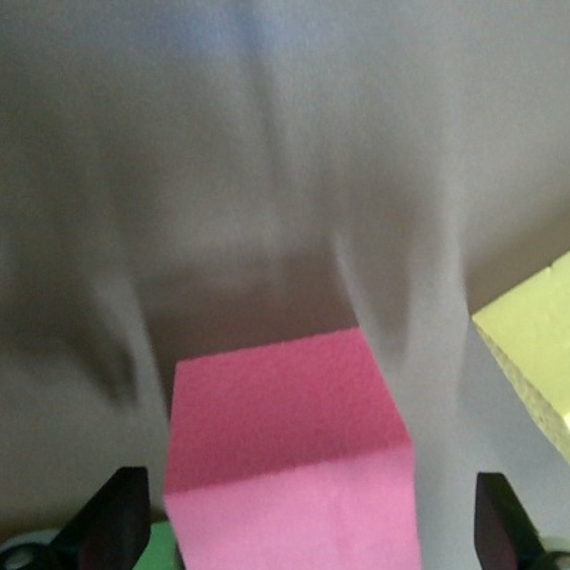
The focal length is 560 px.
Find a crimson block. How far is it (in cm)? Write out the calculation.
Position in the image: (287, 470)
Edge pixels: (168, 513), (412, 464)
Apparent size = sqrt((412 - 168)**2 + (513 - 464)**2) = 249 px
Actual size ~ 5.7 cm
Distance from the camera = focal length * actual size / apparent size = 560 * 5.7 / 249 = 12.8 cm
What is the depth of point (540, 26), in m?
0.15
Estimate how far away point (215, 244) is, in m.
0.16
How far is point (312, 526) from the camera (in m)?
0.13
